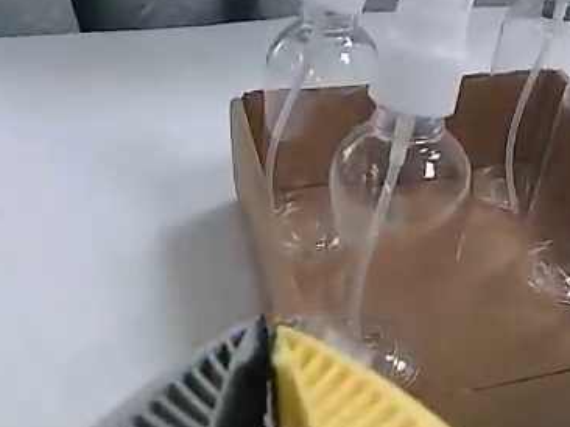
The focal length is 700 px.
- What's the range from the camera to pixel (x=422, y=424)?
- 10.4 cm
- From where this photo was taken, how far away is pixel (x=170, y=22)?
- 58.6 cm
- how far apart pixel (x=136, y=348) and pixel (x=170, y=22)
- 34.3 cm
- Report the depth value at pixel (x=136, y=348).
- 32.4 cm
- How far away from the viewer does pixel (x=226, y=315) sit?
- 33.5 cm
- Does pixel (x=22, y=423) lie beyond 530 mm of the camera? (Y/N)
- N
